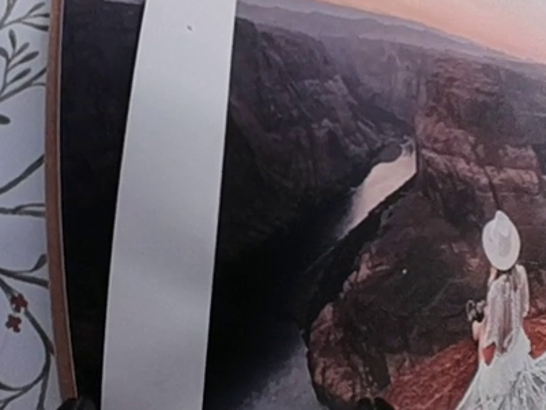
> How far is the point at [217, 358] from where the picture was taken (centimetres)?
11.3 centimetres.
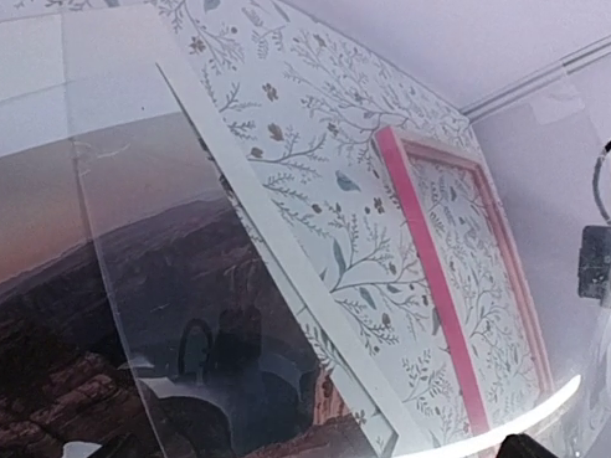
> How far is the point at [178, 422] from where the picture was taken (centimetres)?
17.1 centimetres.
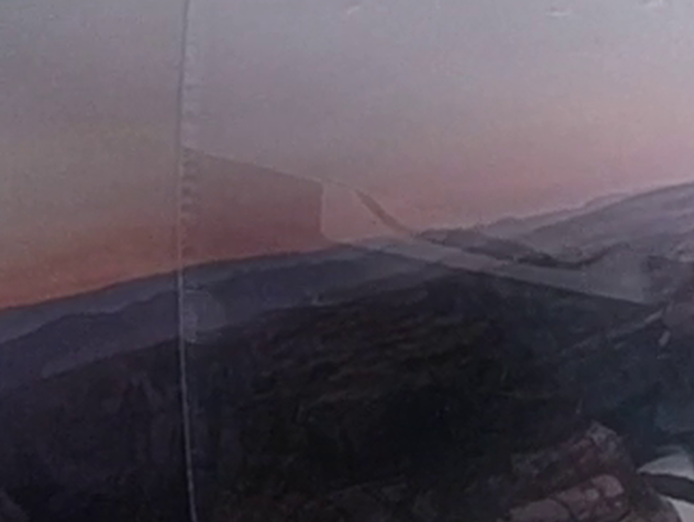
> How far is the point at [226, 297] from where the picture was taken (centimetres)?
11.2 centimetres.
